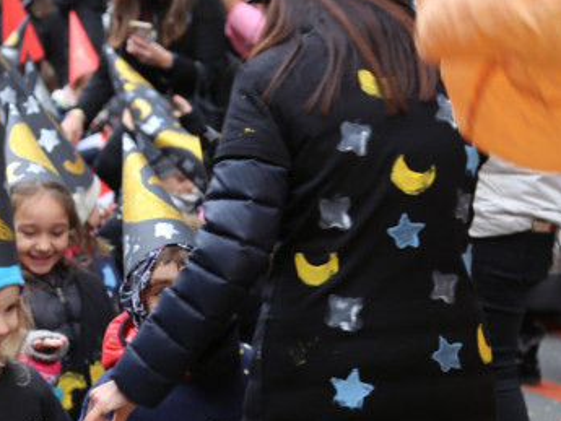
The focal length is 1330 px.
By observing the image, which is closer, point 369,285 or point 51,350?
point 369,285

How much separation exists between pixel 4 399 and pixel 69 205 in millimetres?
1029

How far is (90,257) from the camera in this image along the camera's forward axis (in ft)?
13.7

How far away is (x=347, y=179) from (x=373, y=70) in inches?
9.7

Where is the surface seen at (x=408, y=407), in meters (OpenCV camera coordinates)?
(0.27, 0.42, 2.87)

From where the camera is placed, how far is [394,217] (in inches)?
113

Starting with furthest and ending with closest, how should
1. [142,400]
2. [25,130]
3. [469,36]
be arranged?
[25,130], [142,400], [469,36]

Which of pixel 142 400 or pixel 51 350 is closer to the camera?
pixel 142 400

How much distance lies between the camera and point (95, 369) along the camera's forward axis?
12.3 feet

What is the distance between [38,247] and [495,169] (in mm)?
1818

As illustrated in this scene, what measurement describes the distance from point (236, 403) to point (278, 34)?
0.95 m

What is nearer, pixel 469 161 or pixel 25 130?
pixel 469 161

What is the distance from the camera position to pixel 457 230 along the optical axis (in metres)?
2.97

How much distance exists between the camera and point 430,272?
2.91m

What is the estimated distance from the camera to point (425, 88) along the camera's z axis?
2.93 meters

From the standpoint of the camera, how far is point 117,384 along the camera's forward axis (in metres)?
2.79

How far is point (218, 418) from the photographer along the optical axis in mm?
3277

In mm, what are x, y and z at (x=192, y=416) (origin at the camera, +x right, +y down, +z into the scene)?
(-214, 504, 3250)

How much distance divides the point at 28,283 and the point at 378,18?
133cm

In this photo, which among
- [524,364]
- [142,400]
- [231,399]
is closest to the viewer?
[142,400]

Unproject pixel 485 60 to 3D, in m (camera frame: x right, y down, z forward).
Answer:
(0.24, -0.17, 1.57)

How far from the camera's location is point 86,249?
4.14 metres

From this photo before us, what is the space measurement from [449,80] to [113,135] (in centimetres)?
411
